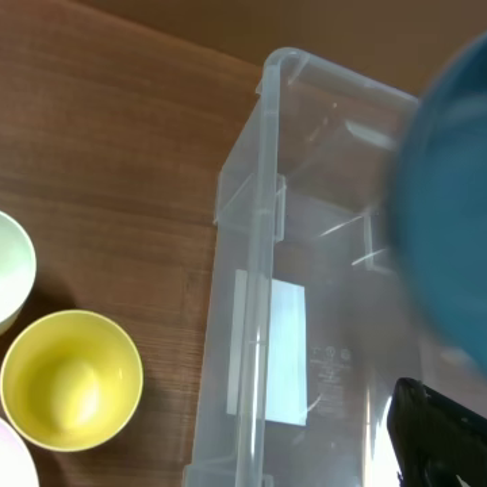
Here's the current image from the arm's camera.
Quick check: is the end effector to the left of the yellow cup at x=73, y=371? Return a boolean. False
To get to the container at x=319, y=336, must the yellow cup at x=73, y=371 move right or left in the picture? Right.
